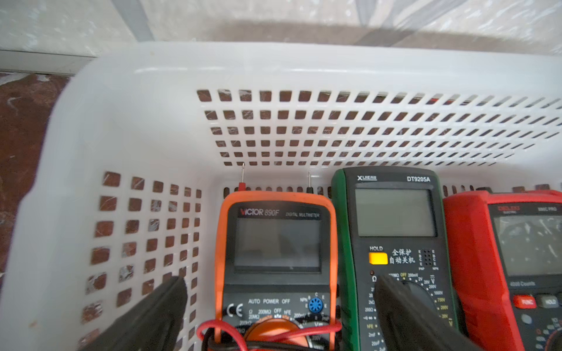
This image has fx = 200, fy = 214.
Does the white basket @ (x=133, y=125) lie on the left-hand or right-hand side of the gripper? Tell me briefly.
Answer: The white basket @ (x=133, y=125) is positioned to the gripper's left.
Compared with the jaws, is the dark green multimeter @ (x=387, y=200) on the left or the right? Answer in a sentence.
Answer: In this image, the dark green multimeter @ (x=387, y=200) sits on the gripper's right.
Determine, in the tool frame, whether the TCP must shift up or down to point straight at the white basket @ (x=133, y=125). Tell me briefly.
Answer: Move up.
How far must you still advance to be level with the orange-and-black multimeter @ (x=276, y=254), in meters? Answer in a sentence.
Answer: The remaining forward travel before the fingers are even with the orange-and-black multimeter @ (x=276, y=254) is 0.028 m.
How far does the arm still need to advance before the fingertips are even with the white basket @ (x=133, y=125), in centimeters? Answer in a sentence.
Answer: Projected onto the approach axis, the distance from the fingertips to the white basket @ (x=133, y=125) comes to 3.1 cm.
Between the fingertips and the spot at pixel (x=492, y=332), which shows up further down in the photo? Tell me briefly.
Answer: In the photo, the spot at pixel (x=492, y=332) appears further down.
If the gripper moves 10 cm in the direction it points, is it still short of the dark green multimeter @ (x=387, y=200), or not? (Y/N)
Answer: N.
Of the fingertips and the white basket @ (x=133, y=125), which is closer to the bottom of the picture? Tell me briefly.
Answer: The fingertips are closer to the bottom edge than the white basket @ (x=133, y=125).
